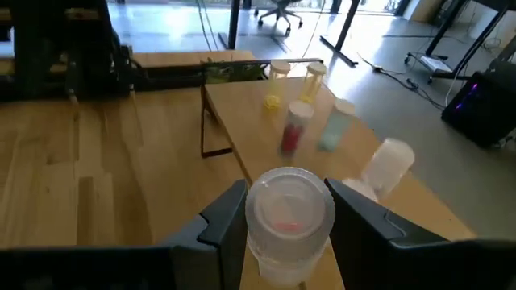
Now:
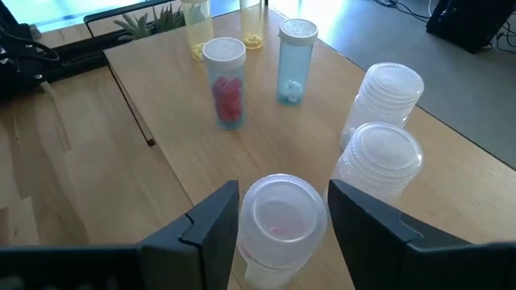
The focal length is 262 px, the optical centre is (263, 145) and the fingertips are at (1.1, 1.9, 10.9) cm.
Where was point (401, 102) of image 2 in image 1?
[400, 165]
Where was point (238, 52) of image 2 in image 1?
[309, 113]
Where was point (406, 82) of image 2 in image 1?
[404, 155]
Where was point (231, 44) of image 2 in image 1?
[305, 107]
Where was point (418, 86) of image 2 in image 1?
[411, 159]
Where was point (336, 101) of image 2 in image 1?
[357, 156]
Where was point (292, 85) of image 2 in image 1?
[331, 139]
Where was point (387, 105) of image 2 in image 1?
[391, 165]
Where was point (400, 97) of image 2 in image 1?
[399, 162]
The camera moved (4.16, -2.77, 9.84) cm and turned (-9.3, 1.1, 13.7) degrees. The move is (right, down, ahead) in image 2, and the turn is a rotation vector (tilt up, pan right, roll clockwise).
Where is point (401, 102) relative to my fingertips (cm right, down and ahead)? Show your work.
Match in image 1: (400, 165)
Lens distortion: small, but there's too little parallax to triangulate reliably
Depth ≈ 14.2 cm
Right of the camera = (x - centre x) * depth / focal length = (401 - 263) * 14.2 / 262 = 7.5 cm
Down from the camera = (y - centre y) * depth / focal length = (102 - 145) * 14.2 / 262 = -2.3 cm
From the fingertips = (right, down, depth) - fingertips = (7.5, -2.3, 14.2) - (1.1, 1.9, 10.9) = (6.4, -4.2, 3.3) cm
Between the fingers? no
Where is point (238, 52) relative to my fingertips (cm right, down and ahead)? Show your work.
Match in image 1: (309, 113)
Lens distortion: small
Without the rotation = (309, 113) rotated by (9.3, -1.1, -13.7) degrees = (291, 59)
Parallax in x = 291 - 238 = 53 px
Pixels from centre = 291 - 263 = 28 px
Depth = (focal length * move right - pixels from centre * move ahead) / parallax = (262 * 4.16 - 28 * 9.84) / 53 = (1089.92 - 275.52) / 53 = 814.4 / 53 = 15.4 cm
Right of the camera = (x - centre x) * depth / focal length = (238 - 263) * 15.4 / 262 = -1.5 cm
Down from the camera = (y - centre y) * depth / focal length = (52 - 145) * 15.4 / 262 = -5.5 cm
From the fingertips = (right, down, depth) - fingertips = (-1.5, -5.5, 15.4) - (1.1, 1.9, 10.9) = (-2.6, -7.4, 4.5) cm
Between the fingers? no
